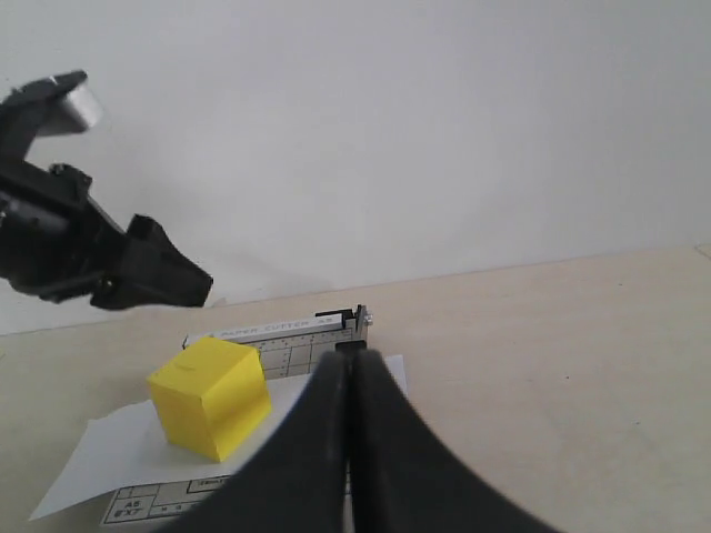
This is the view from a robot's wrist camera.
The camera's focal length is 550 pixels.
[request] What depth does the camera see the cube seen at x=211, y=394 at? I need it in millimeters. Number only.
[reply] 395
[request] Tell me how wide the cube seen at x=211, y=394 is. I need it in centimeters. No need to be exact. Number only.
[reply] 9
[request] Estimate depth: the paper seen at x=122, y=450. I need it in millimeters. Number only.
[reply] 443
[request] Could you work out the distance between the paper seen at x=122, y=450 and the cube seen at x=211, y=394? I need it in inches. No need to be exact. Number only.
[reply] 4
